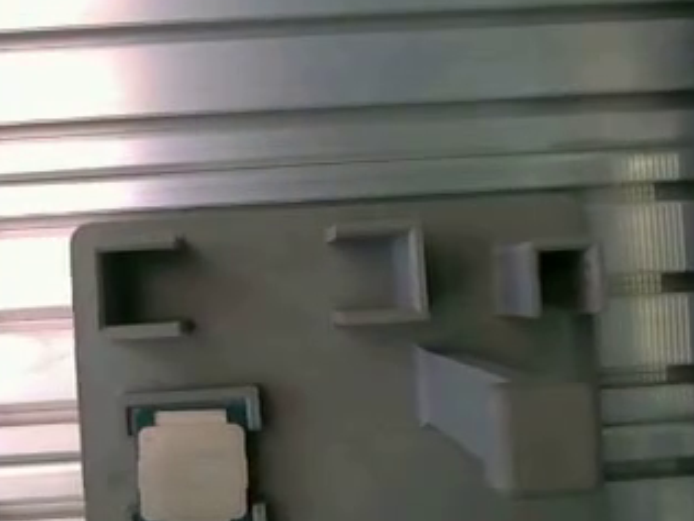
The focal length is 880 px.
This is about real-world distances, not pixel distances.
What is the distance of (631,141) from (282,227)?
157 millimetres

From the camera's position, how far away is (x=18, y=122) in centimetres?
36.1

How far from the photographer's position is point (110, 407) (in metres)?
0.355

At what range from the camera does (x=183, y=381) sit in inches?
14.15

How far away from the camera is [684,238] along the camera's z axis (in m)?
0.392

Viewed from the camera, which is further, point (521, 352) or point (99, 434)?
point (521, 352)

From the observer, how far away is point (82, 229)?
0.358 metres

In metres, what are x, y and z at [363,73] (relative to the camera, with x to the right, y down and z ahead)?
(0.007, -0.080, 0.378)

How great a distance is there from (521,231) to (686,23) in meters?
0.119

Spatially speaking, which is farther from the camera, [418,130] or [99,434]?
[418,130]

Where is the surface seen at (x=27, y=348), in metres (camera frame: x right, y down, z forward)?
(-0.136, 0.037, 0.359)

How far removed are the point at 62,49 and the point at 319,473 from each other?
0.211 meters

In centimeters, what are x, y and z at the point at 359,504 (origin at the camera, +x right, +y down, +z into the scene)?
(0.4, 10.2, 36.7)

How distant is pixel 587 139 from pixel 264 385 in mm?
175

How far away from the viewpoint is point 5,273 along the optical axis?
35.9 cm

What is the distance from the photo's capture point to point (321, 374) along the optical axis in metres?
0.366

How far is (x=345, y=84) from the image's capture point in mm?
377

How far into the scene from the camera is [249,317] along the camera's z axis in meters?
0.363

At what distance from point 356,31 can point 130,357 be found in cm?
16.9

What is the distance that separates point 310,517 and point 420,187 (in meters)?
0.146
